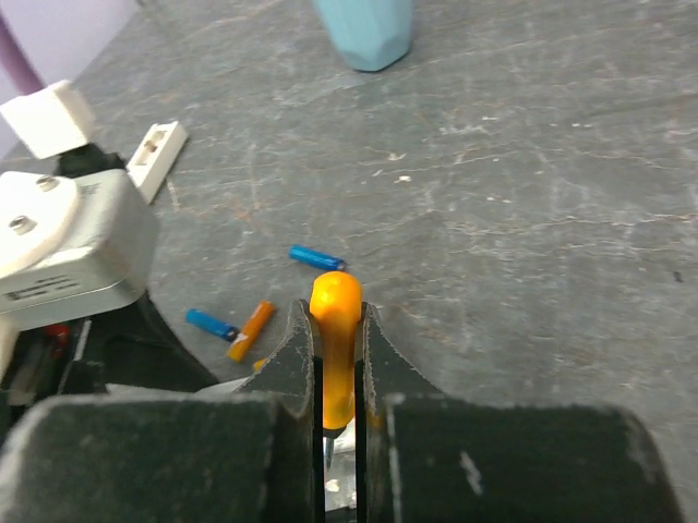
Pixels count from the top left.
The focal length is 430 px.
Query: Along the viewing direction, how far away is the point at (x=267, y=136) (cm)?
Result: I'd say 39.4 centimeters.
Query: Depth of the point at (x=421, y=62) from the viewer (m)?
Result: Approximately 0.370 meters.
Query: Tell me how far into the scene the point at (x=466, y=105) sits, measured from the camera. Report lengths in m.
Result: Depth: 0.325 meters.
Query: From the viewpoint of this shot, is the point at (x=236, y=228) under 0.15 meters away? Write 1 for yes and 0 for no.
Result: 0
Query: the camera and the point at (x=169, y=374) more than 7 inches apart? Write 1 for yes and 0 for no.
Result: 1
